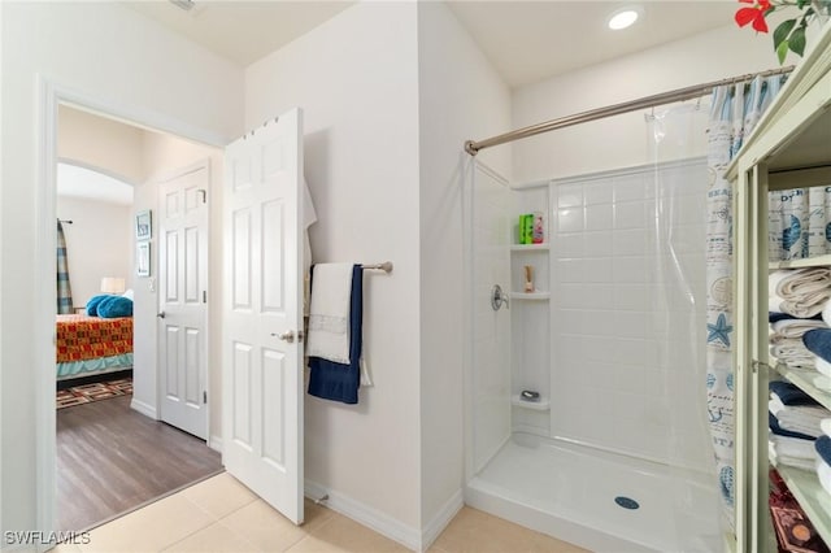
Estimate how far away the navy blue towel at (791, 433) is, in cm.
94.0
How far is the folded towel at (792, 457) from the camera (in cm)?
90.4
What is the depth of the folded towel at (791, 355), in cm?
89.3
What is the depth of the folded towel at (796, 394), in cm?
95.0
